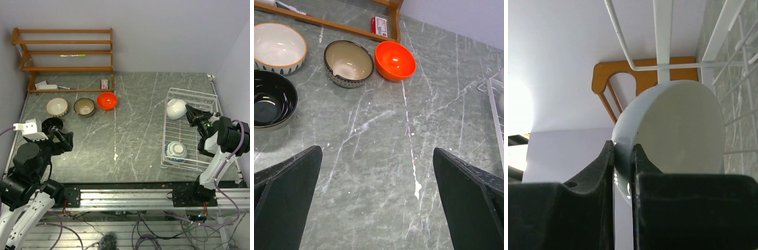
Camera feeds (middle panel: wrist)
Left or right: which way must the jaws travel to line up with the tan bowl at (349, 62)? left
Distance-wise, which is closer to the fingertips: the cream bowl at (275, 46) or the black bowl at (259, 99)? the black bowl
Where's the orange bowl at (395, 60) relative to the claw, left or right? right
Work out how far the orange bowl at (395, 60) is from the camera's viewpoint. 54.3 centimeters
